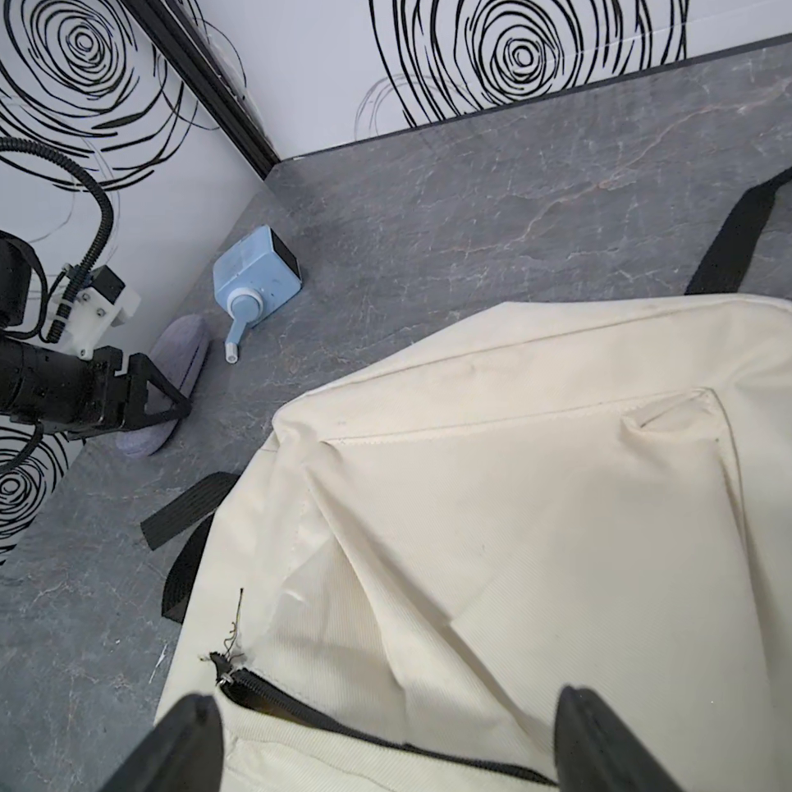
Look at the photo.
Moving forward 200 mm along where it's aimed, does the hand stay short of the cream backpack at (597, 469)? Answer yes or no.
No.
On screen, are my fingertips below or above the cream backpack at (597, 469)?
Below.
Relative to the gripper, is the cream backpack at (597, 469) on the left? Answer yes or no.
No.
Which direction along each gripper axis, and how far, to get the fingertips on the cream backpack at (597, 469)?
92 mm right, 46 mm down, 145 mm forward.
